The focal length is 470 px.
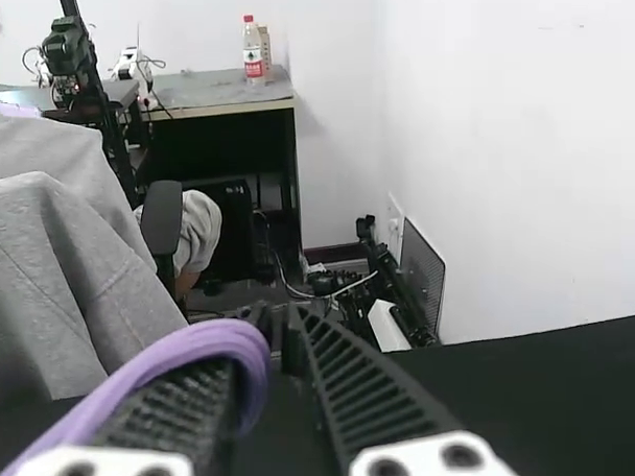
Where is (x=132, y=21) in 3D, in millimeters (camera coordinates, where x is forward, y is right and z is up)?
(1744, -677, 793)

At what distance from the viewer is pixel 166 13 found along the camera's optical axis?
1.730 m

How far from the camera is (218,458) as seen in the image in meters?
0.086

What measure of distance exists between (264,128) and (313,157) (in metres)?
0.229

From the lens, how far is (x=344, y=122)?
5.185 feet

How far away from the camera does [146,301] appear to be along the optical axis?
0.552 metres

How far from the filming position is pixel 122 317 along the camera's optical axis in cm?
52.7

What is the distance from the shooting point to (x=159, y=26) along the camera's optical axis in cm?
175.3

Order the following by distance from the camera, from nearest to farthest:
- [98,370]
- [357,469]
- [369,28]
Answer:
[357,469] → [98,370] → [369,28]

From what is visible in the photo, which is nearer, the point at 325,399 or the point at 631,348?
the point at 325,399

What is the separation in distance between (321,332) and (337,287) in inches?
59.79

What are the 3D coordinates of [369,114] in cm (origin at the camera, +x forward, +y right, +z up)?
(156.8, 17.3, 41.4)

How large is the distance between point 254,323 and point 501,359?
0.334m

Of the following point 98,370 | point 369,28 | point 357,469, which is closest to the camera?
point 357,469

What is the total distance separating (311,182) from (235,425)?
1.603m

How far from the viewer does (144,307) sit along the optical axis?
548 millimetres

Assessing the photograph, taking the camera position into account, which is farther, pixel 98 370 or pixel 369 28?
pixel 369 28

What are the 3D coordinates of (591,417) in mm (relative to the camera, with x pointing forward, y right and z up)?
(340, 200, -131)

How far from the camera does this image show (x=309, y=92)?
1536mm

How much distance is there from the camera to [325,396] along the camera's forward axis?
0.315 feet

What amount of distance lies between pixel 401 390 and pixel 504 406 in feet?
0.993

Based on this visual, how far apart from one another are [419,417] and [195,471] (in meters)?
0.040

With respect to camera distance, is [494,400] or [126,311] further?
[126,311]
